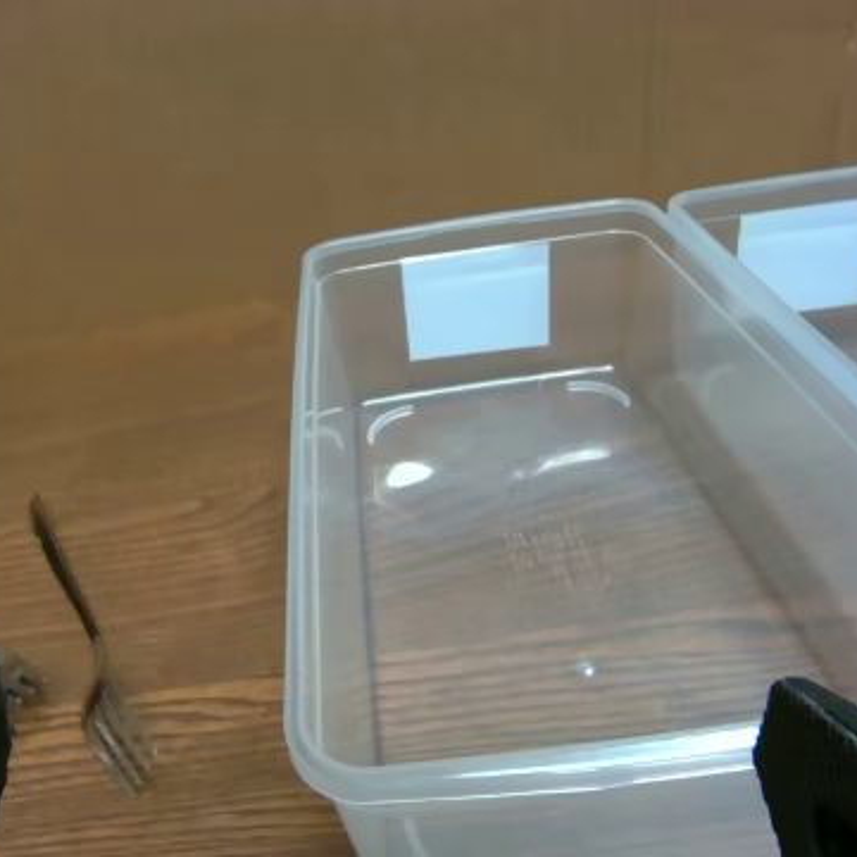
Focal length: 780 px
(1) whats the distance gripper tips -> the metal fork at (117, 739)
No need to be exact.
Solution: 0.23m
